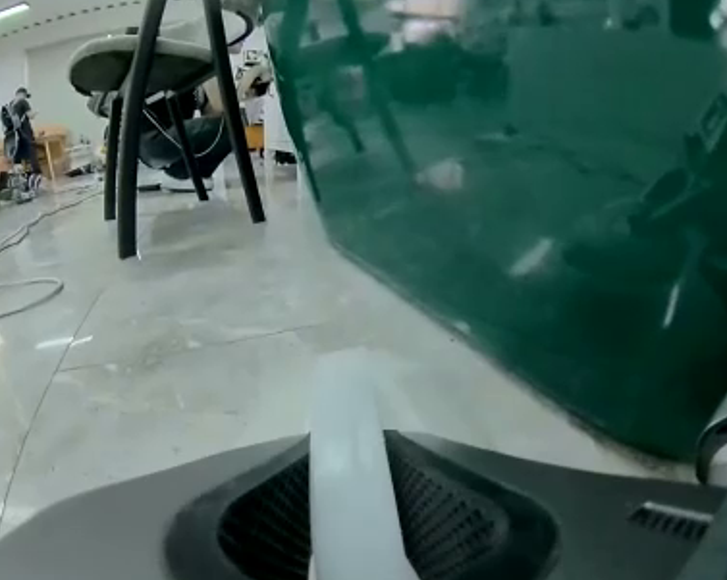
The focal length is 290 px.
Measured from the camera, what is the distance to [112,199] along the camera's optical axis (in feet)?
2.372

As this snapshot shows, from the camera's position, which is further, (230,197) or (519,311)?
(230,197)

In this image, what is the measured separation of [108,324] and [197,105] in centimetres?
124.7

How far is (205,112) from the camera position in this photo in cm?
109.6

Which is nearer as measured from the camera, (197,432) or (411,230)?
(197,432)

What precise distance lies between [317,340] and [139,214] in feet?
2.882

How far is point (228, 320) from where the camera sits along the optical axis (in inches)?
13.66

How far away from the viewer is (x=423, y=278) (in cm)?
38.6

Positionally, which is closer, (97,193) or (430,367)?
(430,367)

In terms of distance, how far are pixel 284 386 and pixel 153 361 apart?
15.3cm

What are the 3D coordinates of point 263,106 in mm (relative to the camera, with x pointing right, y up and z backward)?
(-707, 1321, -1822)

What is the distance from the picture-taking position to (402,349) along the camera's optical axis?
1.060 ft

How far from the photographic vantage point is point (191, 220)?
2.397ft

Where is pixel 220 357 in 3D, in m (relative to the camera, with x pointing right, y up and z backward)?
(-0.153, -0.073, -0.288)

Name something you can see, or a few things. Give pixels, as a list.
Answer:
- pale handle (357, 513)

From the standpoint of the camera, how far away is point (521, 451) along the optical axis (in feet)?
0.694

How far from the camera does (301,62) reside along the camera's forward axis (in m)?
0.446

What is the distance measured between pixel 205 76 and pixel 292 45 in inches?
10.02
